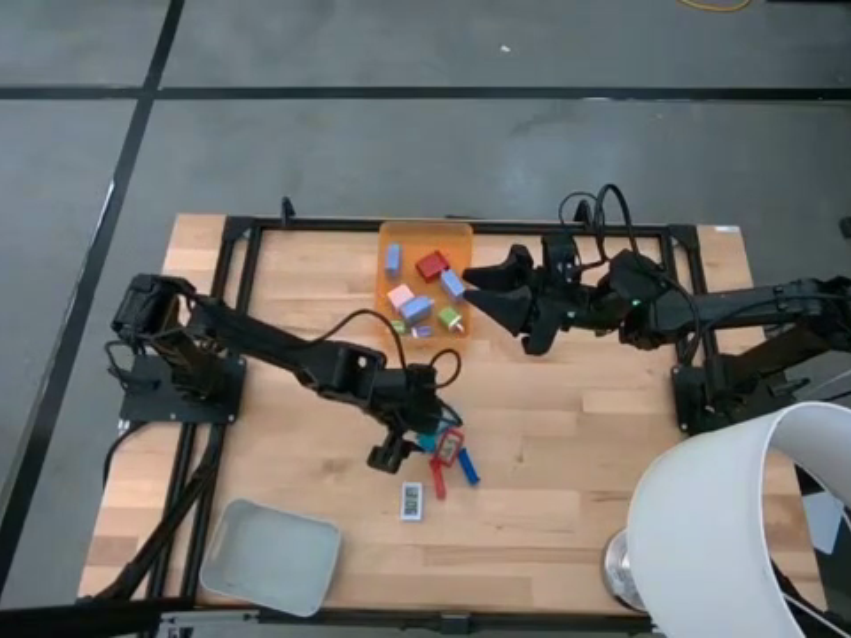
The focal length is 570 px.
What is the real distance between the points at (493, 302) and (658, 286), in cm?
18.7
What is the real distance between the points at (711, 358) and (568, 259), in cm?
43.1
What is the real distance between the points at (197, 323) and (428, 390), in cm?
31.2
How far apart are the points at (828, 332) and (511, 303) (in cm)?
38.1
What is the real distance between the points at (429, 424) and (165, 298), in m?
0.394
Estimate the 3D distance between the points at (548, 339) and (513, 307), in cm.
6.3
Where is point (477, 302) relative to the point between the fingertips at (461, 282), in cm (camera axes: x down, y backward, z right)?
2.5, 2.4, 1.8
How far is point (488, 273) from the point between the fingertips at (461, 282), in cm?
4.7
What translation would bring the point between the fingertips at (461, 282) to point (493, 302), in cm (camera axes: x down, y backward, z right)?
2.5, 2.8, 3.7
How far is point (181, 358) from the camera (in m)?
0.810
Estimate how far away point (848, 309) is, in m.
0.685
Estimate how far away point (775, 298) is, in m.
0.673
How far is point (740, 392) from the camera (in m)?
0.892
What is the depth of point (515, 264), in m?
0.724
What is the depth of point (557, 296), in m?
0.688
